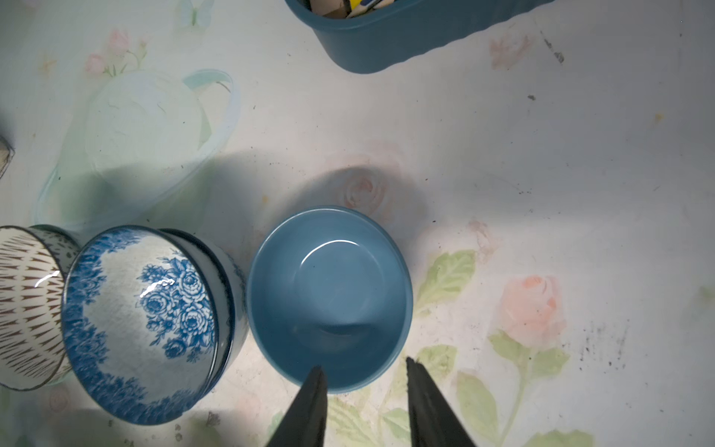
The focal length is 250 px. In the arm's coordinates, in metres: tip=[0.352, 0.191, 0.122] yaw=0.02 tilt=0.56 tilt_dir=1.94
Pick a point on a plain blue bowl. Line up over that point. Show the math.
Plain blue bowl: pixel (329, 294)
Going straight down, the gripper lands at: (386, 310)
Error right in the picture ≈ -0.048 m
Error up in the picture ≈ 0.007 m
Picture right, in the arm's axes = (cos(yaw), sin(yaw)) = (cos(0.02), sin(0.02)) = (1.000, 0.020)
Picture up, in the arm's axes = (-sin(yaw), cos(yaw)) = (-0.020, 1.000)
Move = error right * picture right + error up * picture up = -0.048 * (1.000, 0.020) + 0.007 * (-0.020, 1.000) = (-0.048, 0.006) m
Target = tip + move = (0.352, 0.191) + (-0.048, 0.006) = (0.304, 0.197) m
Distance to move = sqrt((-0.048)^2 + 0.006^2) = 0.048 m
Lined up before moving (within 0.02 m)? 0.048 >= 0.02, so no
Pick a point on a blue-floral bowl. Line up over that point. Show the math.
Blue-floral bowl: pixel (152, 300)
Going straight down, the gripper lands at: (386, 310)
Error right in the picture ≈ -0.182 m
Error up in the picture ≈ 0.002 m
Picture right, in the arm's axes = (cos(yaw), sin(yaw)) = (cos(0.02), sin(0.02)) = (1.000, 0.020)
Picture up, in the arm's axes = (-sin(yaw), cos(yaw)) = (-0.020, 1.000)
Move = error right * picture right + error up * picture up = -0.182 * (1.000, 0.020) + 0.002 * (-0.020, 1.000) = (-0.182, -0.002) m
Target = tip + move = (0.352, 0.191) + (-0.182, -0.002) = (0.170, 0.189) m
Distance to move = sqrt((-0.182)^2 + (-0.002)^2) = 0.182 m
Lined up before moving (within 0.02 m)? 0.182 >= 0.02, so no
